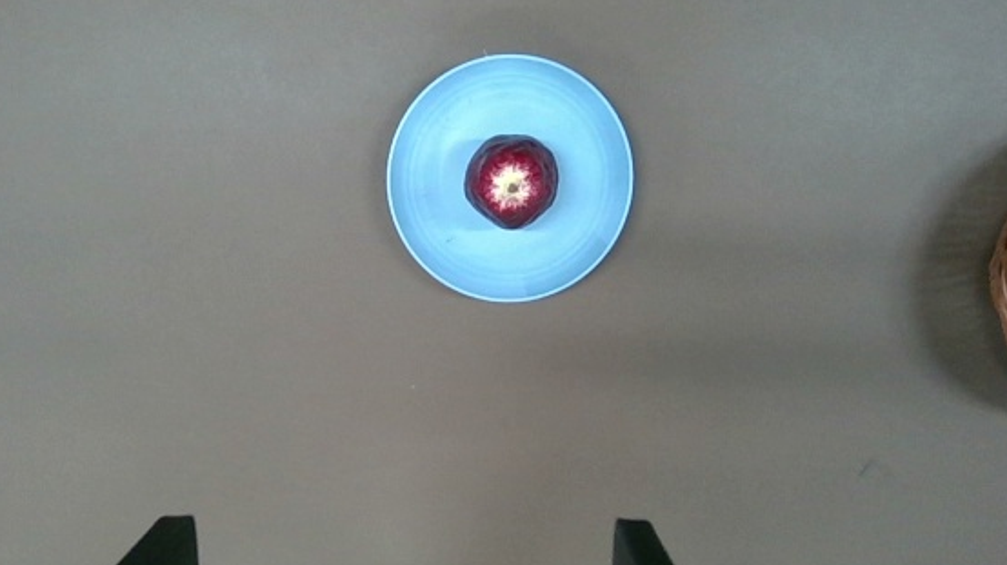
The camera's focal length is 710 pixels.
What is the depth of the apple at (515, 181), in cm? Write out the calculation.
Actual size: about 6.9 cm
Opposite edges: (476, 151), (548, 207)
Size in pixels = sqrt((548 - 476)^2 + (207 - 151)^2) = 91 px
Distance from the camera = focal length * actual size / size in pixels = 710 * 6.9 / 91 = 53.8 cm
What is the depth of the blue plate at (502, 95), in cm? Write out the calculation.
Actual size: about 19.9 cm
Opposite edges: (510, 55), (510, 300)
Size in pixels = 300 - 55 = 245 px
Distance from the camera = focal length * actual size / size in pixels = 710 * 19.9 / 245 = 57.7 cm
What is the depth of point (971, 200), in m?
0.576
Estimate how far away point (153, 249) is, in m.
0.628
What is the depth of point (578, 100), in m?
0.566
